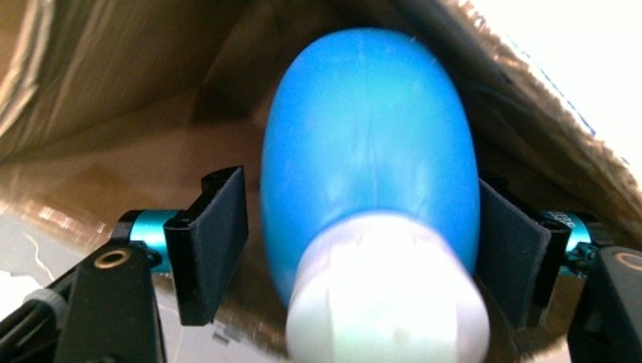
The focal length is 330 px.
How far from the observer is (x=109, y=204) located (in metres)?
0.094

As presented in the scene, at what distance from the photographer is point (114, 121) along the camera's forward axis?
0.122m

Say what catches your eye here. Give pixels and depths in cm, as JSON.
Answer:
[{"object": "brown cardboard inner wall", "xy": [114, 97], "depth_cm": 11.4}]

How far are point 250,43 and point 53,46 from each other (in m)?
0.160

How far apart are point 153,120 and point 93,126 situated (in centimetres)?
3.2

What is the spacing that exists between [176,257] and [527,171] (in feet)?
0.406

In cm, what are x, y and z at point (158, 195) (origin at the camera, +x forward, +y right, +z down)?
(11.0, -5.5, 0.5)

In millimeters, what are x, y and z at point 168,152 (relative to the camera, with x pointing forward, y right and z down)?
(132, -62, -12)

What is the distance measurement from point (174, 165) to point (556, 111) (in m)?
0.123

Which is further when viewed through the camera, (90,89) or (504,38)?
(90,89)

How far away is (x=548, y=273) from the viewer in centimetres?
7.0

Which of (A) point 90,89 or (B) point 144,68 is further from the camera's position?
(B) point 144,68

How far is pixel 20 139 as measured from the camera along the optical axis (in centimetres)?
8.0

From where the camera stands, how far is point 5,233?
25.5 centimetres

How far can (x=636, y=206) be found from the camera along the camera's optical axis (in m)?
0.079

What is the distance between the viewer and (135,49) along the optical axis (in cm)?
10.7

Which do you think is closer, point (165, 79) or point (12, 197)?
point (12, 197)

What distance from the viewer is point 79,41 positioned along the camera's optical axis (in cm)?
7.8
